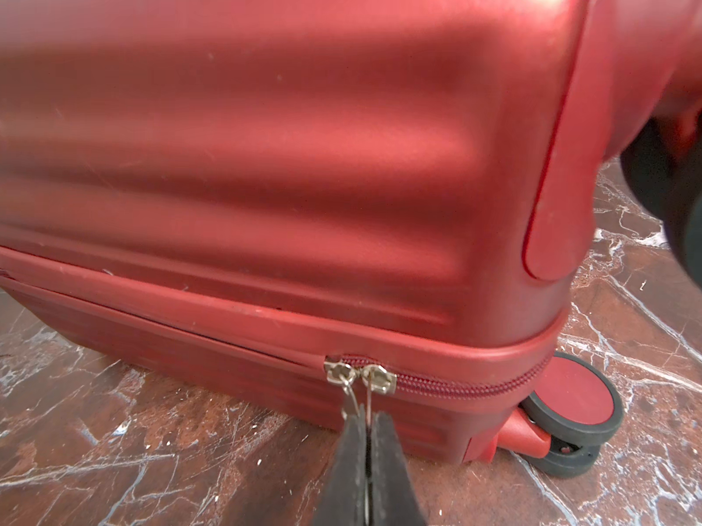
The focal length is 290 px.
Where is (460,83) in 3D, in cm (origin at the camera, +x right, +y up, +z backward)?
(2.2, 3.4, -5.7)

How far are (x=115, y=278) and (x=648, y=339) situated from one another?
14.93 inches

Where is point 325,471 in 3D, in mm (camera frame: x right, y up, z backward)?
(-17, -135, -205)

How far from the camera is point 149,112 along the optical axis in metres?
0.087

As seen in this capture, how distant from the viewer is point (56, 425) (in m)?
0.263

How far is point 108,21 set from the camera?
0.080 meters

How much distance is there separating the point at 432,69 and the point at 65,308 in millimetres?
257

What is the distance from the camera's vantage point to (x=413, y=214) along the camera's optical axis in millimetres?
73

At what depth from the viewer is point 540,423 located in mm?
161

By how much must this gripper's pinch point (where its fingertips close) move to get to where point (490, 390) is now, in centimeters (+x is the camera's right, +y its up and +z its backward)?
(4.4, 0.7, -0.8)

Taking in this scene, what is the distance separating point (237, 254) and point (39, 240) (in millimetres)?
125

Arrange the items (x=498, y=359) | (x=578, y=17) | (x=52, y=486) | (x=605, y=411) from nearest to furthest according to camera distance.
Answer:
(x=578, y=17)
(x=498, y=359)
(x=605, y=411)
(x=52, y=486)

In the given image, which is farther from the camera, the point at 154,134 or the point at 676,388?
the point at 676,388

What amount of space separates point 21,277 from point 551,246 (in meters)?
0.271

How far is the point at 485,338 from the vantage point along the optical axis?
0.295 ft

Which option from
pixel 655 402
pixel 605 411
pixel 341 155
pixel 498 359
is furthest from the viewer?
pixel 655 402

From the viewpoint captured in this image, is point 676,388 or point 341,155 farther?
point 676,388

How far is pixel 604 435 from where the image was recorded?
0.490 feet

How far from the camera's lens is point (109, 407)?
0.268 m

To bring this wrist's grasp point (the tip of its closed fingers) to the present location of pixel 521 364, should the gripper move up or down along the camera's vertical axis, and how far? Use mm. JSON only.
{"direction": "up", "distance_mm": 18}

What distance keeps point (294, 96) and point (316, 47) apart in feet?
0.037

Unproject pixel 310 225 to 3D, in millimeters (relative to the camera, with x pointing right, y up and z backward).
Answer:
(-11, 10, -85)

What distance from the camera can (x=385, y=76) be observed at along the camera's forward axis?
0.062 m

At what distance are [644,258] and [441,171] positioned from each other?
38.4 centimetres

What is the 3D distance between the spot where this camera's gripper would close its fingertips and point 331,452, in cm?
14.2

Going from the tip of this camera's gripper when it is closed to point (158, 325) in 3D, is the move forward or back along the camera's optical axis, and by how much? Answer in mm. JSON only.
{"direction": "forward", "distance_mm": 59}
